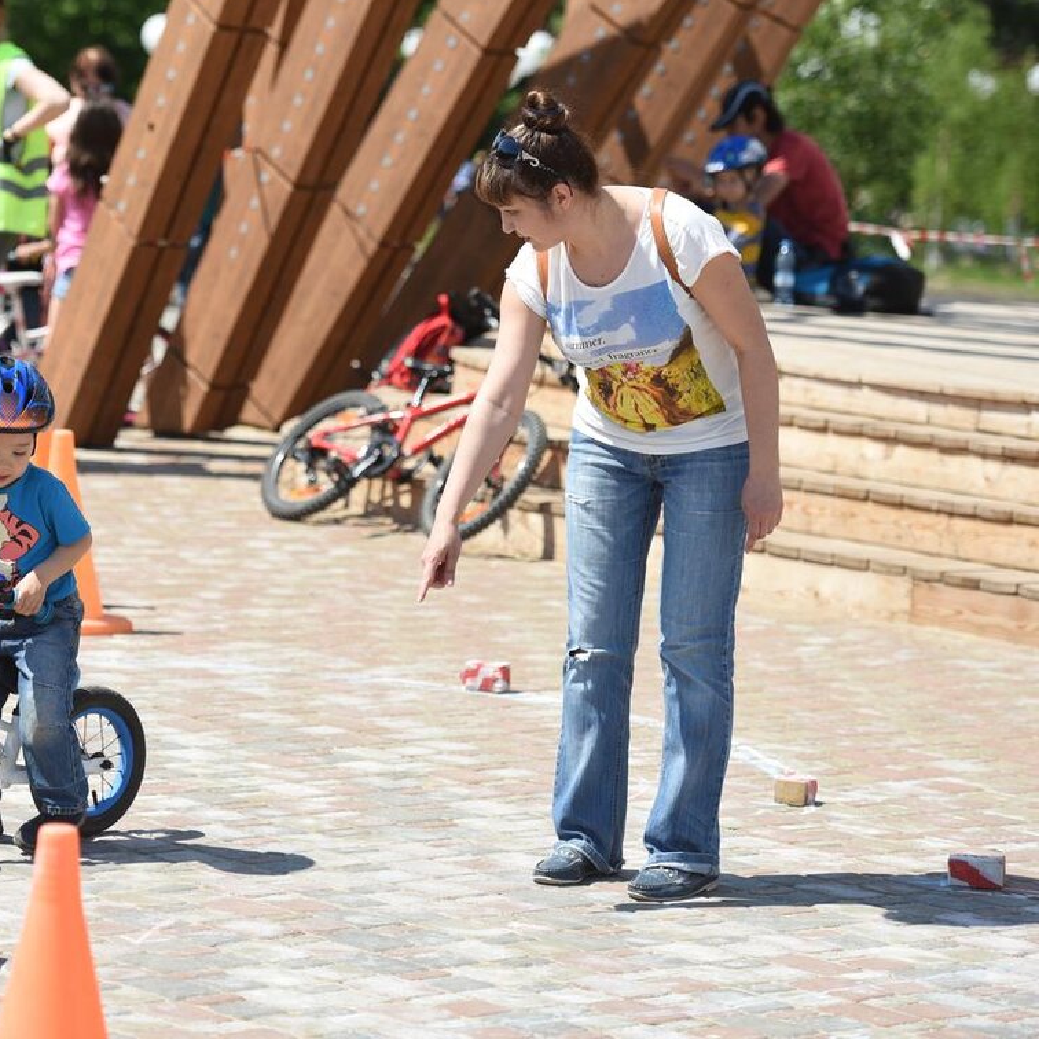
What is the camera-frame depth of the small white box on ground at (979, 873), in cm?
622.7
